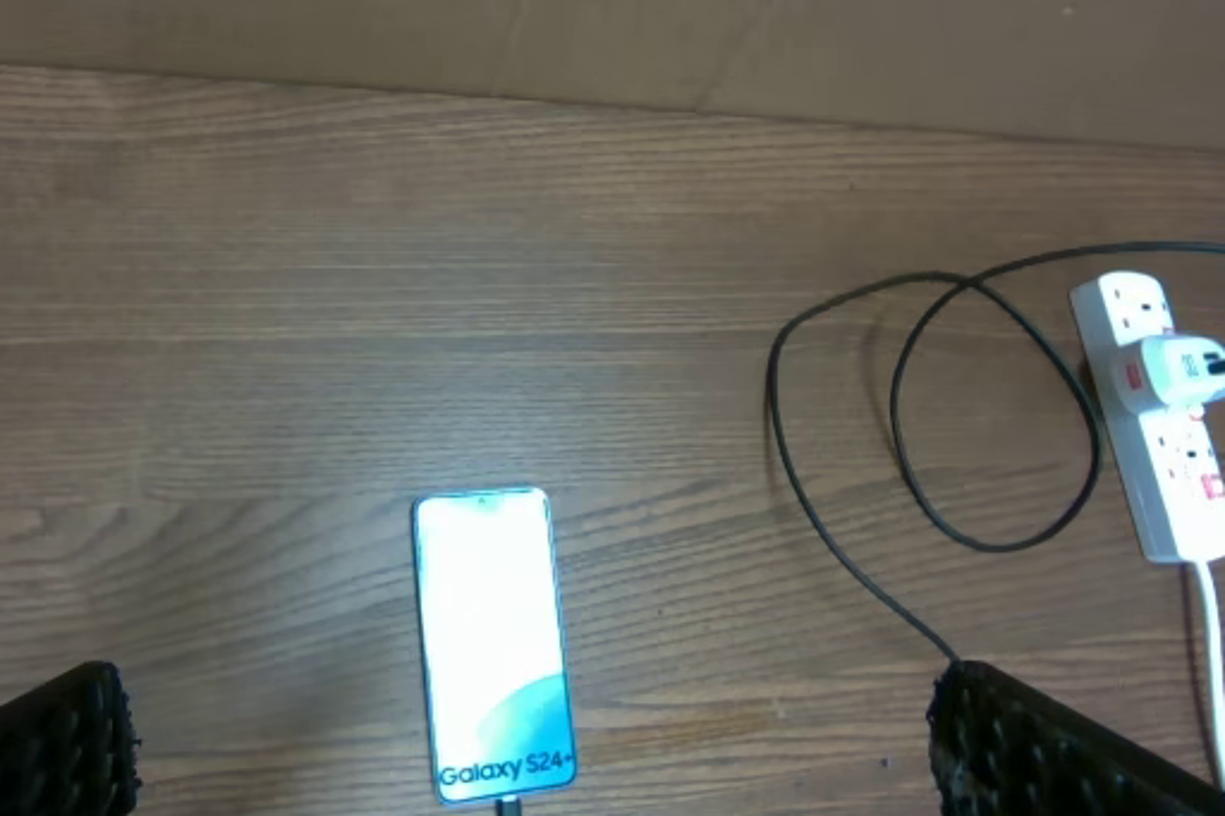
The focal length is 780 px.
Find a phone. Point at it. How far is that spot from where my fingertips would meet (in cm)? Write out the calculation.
Where the fingertips would meet: at (498, 707), depth ~ 9.5 cm
Phone: at (486, 570), depth ~ 42.1 cm
Ahead = object depth - fingertip depth = 42.1 - 9.5 = 32.6 cm
Right of the fingertips ~ -1.0 cm
Down from the fingertips ~ 4.1 cm
Total distance = sqrt(ahead**2 + right**2 + down**2) = sqrt(32.6**2 + (-1.0)**2 + 4.1**2) = 32.9 cm
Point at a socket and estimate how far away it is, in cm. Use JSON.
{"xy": [1161, 441], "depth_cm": 53.0}
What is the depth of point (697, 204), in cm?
51.7
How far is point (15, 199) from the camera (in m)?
0.42
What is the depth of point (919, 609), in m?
0.49
